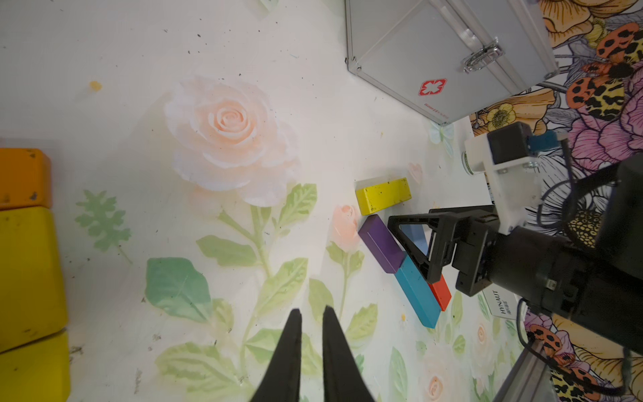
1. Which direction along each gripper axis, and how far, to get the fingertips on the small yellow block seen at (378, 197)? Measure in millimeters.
The gripper should go 76 millimeters right, 36 millimeters down and 176 millimeters forward.
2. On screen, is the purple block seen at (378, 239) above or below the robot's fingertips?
In the picture, the purple block seen at (378, 239) is above the robot's fingertips.
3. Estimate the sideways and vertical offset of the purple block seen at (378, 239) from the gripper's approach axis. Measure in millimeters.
The in-plane displacement from the gripper axis to the purple block seen at (378, 239) amounts to 72 millimeters right and 68 millimeters down.
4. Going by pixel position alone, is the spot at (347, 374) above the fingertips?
No.
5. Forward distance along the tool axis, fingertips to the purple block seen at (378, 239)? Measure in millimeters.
143 millimeters.
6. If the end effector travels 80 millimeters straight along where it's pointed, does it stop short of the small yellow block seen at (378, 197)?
Yes
